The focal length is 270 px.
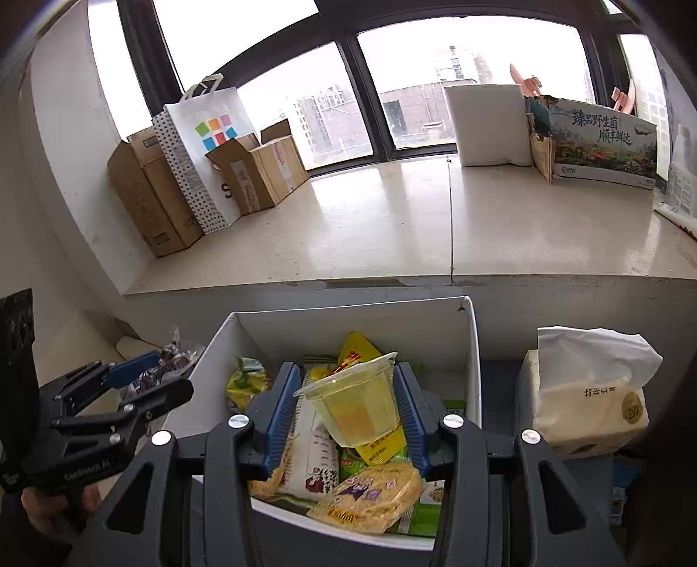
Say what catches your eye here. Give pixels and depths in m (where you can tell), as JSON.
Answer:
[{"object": "noodle cake", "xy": [374, 497], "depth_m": 0.155}, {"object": "tissue pack", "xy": [588, 405]}]

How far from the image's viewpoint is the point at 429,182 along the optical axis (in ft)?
1.49

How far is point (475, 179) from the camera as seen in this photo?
1.339ft

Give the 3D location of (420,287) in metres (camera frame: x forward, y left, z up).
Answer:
(0.263, -0.077, 0.015)

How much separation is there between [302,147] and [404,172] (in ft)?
1.32

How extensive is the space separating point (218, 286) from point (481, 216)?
39.9cm

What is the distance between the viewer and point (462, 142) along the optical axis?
44.0cm

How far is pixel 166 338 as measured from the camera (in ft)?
2.28

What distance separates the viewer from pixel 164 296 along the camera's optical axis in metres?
0.50

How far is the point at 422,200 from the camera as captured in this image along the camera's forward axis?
1.295ft

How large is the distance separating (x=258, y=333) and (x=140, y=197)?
24.60 inches

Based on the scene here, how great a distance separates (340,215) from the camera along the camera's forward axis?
0.45 metres

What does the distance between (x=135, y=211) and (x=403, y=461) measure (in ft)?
3.04

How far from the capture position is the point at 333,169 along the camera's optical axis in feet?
2.48

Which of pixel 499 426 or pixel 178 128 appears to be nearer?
pixel 499 426

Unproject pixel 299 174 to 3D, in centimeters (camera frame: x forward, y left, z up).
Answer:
(73.1, 13.3, 38.1)

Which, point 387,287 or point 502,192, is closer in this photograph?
point 387,287

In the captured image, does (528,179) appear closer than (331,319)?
No
